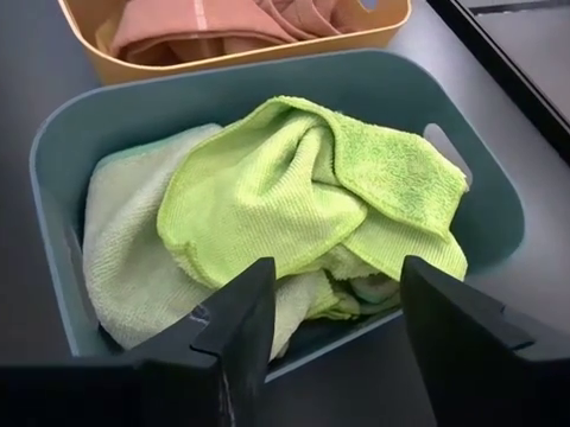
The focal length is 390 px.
The offset in depth of pixel (365, 358) relative to pixel (341, 299) is 4.1 cm.
The distance from the camera to pixel (374, 76) is 30.5 cm.
How much farther pixel (511, 113) is than pixel (217, 281) from the camera: 29.3 cm.
The vector from pixel (217, 281) to pixel (341, 299) has a length of 9.8 cm.
Pixel (385, 114) is at a depth of 32.7 cm.
